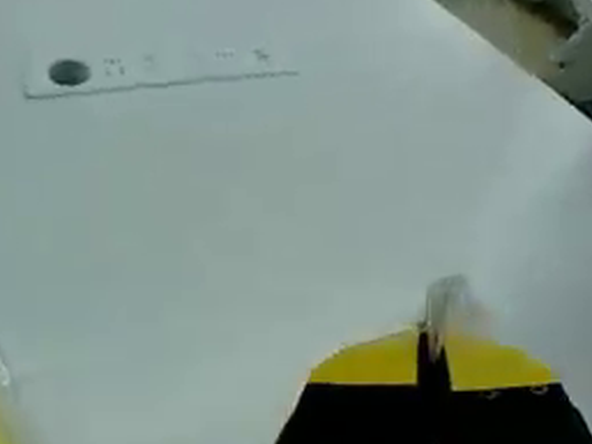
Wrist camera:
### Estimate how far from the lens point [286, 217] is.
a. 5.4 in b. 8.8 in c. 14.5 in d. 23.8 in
c. 14.5 in

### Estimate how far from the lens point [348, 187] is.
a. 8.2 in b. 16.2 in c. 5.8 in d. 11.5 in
b. 16.2 in

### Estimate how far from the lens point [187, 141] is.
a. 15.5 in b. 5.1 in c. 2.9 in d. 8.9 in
a. 15.5 in

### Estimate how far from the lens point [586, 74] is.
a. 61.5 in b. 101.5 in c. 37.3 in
b. 101.5 in

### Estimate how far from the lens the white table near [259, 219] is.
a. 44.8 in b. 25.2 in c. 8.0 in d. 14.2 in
d. 14.2 in

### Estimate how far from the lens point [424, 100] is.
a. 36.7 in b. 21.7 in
b. 21.7 in

